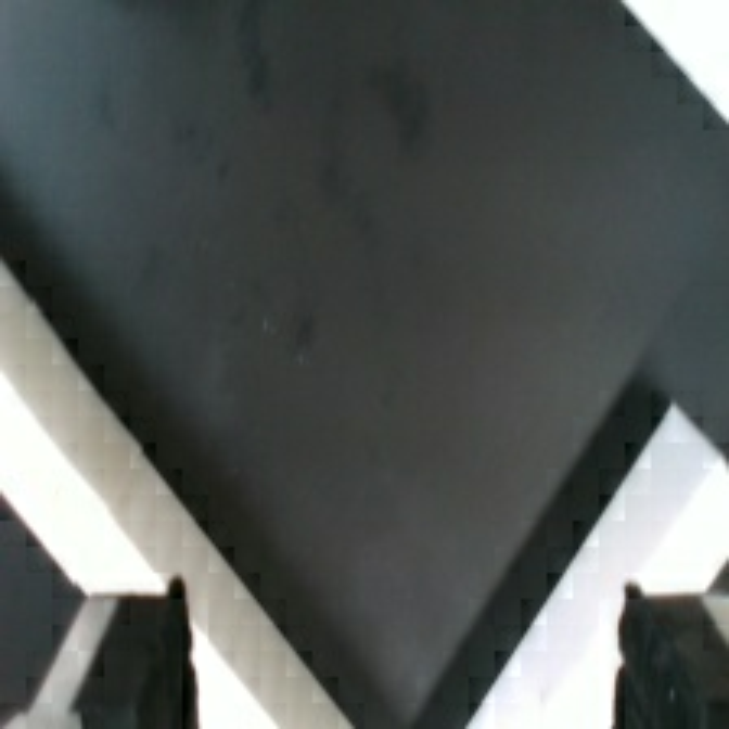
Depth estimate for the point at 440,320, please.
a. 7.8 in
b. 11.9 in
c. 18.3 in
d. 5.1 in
a.
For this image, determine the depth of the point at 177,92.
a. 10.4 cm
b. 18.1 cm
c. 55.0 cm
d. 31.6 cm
b.
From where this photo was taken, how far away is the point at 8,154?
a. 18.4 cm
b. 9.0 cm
a.
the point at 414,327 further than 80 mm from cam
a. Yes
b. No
a.
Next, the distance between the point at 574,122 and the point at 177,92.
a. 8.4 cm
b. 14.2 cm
b.
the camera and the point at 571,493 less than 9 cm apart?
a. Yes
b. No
b.
